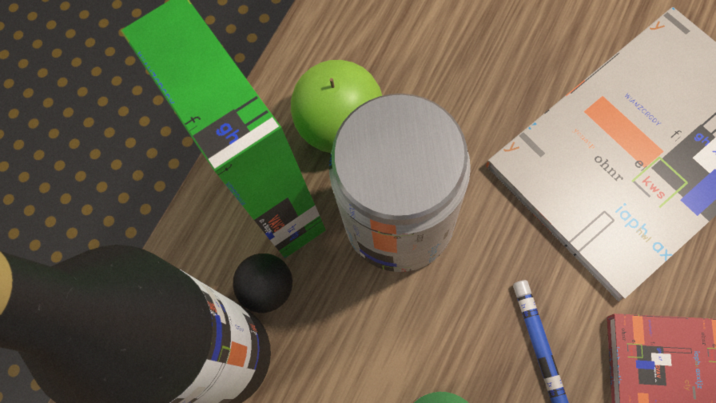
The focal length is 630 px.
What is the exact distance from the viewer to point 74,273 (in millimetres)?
240

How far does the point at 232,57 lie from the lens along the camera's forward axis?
1235 mm

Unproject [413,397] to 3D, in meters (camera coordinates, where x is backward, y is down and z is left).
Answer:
(-0.443, 0.138, -0.039)

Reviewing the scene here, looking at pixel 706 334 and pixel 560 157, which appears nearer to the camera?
pixel 706 334

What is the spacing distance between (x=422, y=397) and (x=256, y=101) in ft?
0.65

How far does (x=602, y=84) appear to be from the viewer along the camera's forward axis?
0.49 m

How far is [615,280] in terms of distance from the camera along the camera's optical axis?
445 millimetres

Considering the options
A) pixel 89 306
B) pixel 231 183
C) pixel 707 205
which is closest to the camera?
pixel 89 306

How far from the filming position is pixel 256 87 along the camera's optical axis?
526mm

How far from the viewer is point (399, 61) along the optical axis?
1.722 ft

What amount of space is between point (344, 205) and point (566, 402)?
210mm

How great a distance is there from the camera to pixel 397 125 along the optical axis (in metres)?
0.36

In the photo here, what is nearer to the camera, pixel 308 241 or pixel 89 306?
pixel 89 306

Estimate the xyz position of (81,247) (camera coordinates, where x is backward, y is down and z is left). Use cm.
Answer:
(-113.6, 8.3, 50.1)

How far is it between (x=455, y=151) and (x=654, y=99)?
22.5 cm

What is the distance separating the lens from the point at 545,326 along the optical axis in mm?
452

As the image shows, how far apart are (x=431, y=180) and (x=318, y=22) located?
25.2 cm
